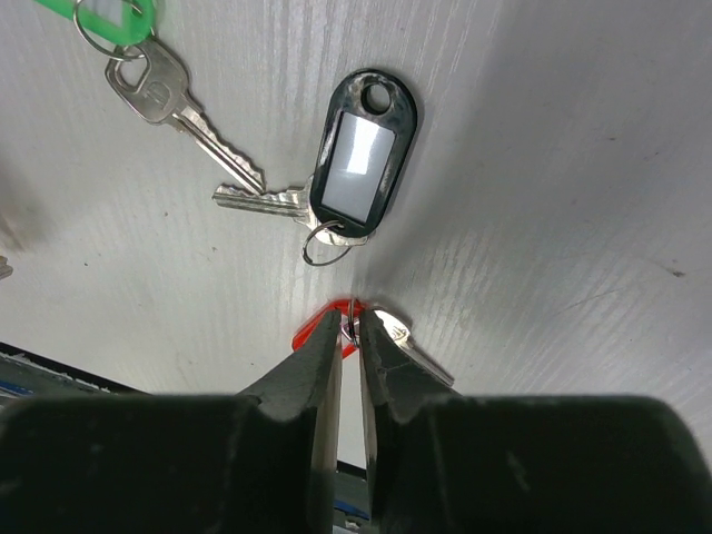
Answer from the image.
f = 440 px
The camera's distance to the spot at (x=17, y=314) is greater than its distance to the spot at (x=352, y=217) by 13 centimeters.
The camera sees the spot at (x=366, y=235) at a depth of 13 centimeters.
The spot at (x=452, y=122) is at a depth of 10 centimeters.
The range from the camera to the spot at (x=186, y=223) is 16 centimeters.
